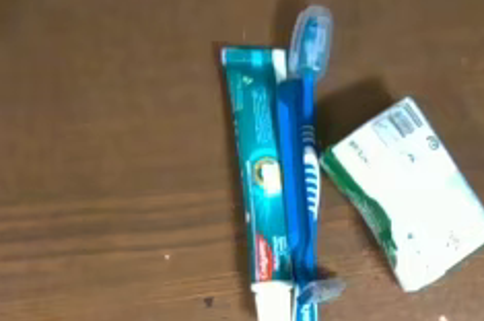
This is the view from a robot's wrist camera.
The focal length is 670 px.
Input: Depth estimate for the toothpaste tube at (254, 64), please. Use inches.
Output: The depth is 13.9 inches.
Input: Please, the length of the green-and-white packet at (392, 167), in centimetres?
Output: It's about 8.3 centimetres long.
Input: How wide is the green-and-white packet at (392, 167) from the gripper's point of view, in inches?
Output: I'd say 2.1 inches.
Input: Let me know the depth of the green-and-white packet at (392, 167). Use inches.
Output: It's roughly 13.1 inches from the lens.
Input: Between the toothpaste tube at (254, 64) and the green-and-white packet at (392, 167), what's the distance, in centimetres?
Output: Approximately 9.2 centimetres.
